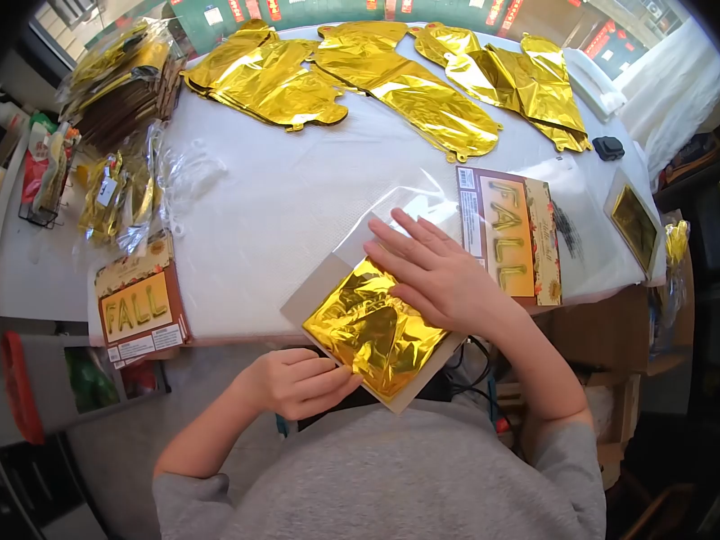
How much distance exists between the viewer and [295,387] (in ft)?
0.81

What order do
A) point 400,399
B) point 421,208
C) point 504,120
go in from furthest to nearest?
point 504,120 → point 421,208 → point 400,399

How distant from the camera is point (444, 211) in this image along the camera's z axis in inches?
13.52

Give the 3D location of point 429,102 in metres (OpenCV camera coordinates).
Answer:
(0.108, -0.264, 0.368)

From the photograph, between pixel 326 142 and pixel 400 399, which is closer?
pixel 400 399

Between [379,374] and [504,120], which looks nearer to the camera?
[379,374]

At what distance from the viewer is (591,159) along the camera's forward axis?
0.37m

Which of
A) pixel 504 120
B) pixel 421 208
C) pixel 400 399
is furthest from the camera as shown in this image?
pixel 504 120

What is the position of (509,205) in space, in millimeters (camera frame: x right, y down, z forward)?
(210, -95, 345)

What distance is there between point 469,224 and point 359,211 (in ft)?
0.47

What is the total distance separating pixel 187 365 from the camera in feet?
3.08

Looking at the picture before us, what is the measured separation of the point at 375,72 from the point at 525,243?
363 mm

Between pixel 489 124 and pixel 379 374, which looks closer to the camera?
pixel 379 374

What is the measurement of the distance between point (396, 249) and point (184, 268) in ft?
0.94

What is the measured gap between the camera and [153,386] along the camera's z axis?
808 millimetres

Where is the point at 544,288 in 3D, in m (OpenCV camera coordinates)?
(0.258, 0.022, 0.326)

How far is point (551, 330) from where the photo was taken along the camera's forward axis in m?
0.77

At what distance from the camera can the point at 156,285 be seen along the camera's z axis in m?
0.32

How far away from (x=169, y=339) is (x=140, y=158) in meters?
0.28

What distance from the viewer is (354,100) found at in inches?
14.67

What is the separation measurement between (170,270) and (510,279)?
46.8 cm

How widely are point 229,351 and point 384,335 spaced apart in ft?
3.10

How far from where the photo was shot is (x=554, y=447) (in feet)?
0.72
